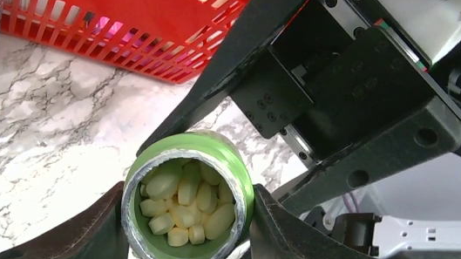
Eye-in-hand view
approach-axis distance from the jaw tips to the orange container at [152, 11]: 24 cm.
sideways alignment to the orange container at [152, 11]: Left 5 cm.
